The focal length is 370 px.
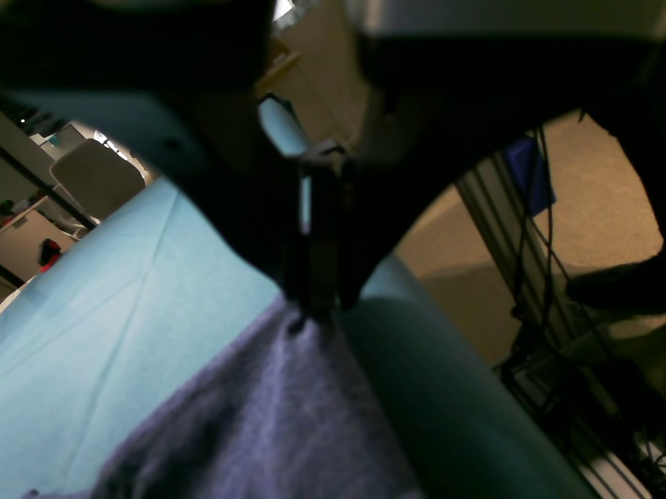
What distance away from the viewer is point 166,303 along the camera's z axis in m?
0.24

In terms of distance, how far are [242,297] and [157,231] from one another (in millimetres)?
274

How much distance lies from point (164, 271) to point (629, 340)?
867 mm

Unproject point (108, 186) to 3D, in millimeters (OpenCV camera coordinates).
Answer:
(-1352, -379, 2151)

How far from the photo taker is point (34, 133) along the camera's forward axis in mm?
3821

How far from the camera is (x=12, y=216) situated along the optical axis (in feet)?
11.05

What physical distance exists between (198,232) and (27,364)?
0.20 m

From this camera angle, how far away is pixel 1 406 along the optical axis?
0.28m

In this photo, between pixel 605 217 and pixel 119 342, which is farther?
pixel 605 217

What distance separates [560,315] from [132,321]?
2.436 feet

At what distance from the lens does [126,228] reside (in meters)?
0.55

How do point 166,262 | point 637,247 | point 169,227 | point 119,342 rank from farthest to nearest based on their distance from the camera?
1. point 637,247
2. point 169,227
3. point 166,262
4. point 119,342

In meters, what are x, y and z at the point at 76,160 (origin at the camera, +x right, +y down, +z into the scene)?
(-1.515, -0.527, 2.109)

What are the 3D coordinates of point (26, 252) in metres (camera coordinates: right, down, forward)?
(-2.773, 0.028, 3.202)

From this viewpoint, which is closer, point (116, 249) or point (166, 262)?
point (166, 262)

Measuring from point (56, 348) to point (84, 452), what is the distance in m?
0.18

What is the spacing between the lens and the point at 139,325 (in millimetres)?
241

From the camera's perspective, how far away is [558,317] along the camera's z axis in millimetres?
729

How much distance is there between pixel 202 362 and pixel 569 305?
0.76 metres

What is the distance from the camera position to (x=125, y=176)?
2.18m

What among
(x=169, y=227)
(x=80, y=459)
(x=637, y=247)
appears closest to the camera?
(x=80, y=459)

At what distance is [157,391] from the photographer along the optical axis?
0.558 feet

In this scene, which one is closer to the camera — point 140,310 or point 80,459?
point 80,459
